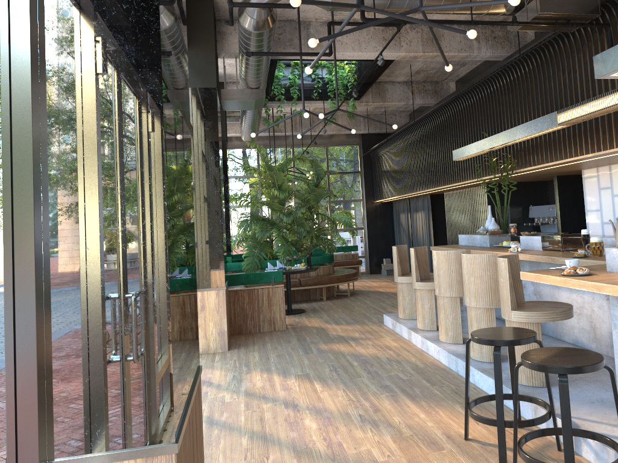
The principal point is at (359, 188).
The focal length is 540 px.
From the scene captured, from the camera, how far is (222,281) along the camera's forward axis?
6583 millimetres

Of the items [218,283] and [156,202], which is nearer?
[156,202]

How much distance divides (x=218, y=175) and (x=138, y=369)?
5.09m

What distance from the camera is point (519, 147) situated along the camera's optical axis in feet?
23.9

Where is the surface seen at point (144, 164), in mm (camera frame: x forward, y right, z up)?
(1796, -723, 80)

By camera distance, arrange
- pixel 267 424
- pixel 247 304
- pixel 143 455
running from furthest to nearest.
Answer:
pixel 247 304, pixel 267 424, pixel 143 455

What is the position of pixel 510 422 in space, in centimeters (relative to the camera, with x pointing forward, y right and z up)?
(316, 89, -138)

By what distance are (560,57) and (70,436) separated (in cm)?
608

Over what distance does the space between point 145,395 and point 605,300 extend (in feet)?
13.8

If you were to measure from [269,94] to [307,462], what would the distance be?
7.97 metres

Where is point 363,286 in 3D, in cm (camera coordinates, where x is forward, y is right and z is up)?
(1234, 7, -226)

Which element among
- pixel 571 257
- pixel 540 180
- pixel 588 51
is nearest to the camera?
pixel 571 257

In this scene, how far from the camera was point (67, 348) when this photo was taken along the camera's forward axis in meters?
1.71

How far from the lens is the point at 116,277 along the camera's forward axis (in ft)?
5.75

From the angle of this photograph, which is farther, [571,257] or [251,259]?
[251,259]

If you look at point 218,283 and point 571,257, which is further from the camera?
point 218,283

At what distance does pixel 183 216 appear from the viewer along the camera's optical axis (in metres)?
2.31

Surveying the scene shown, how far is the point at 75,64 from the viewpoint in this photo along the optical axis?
1774 millimetres

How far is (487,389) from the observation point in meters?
4.39

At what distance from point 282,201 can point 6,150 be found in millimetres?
9639

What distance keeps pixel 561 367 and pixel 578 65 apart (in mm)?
4278

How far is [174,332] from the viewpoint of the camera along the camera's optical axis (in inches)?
72.5

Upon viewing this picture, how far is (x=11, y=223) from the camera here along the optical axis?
1631 mm
